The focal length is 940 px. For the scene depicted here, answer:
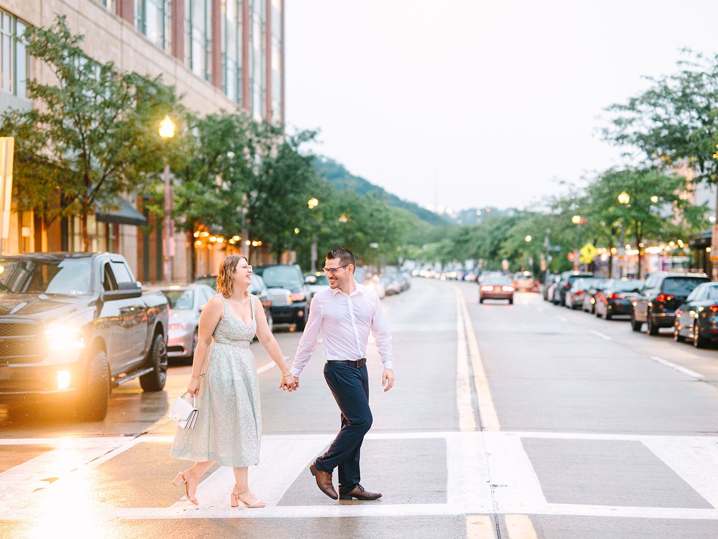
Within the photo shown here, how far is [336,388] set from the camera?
21.5 ft

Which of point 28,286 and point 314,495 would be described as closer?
point 314,495

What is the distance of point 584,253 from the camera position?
200 feet

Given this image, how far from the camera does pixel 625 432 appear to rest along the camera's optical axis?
376 inches

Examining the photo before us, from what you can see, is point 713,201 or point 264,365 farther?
point 713,201

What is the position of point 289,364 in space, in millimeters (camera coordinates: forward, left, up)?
(17053, 1255, -1707)

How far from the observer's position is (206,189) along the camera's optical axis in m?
32.8

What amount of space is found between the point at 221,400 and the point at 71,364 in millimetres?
4227

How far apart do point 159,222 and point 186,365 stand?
79.7 ft

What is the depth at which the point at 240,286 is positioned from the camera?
6.52m

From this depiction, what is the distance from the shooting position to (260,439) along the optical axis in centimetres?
639

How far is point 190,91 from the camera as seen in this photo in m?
43.4

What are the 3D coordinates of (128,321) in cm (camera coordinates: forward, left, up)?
(1202, 293, -65)

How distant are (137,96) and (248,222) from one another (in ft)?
56.2

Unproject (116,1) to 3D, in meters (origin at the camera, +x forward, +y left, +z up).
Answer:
(35.05, 8.99, 9.90)

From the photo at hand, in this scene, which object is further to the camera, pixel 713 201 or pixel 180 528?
pixel 713 201

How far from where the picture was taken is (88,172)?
2119 centimetres

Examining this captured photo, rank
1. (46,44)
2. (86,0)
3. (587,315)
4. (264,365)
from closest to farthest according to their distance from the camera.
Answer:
(264,365) < (46,44) < (86,0) < (587,315)

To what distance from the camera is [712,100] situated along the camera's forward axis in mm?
29984

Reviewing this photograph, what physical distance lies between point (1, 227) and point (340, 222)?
4804 centimetres

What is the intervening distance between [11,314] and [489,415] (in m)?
5.27

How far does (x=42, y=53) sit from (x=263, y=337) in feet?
55.3

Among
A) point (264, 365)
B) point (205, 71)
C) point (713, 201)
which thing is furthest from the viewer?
point (713, 201)
